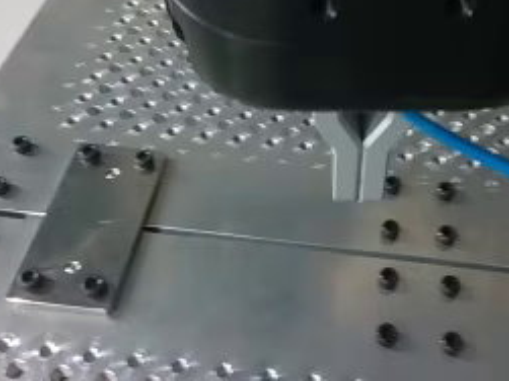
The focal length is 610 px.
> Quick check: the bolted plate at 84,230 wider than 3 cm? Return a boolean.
True
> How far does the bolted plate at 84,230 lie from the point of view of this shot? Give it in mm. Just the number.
316
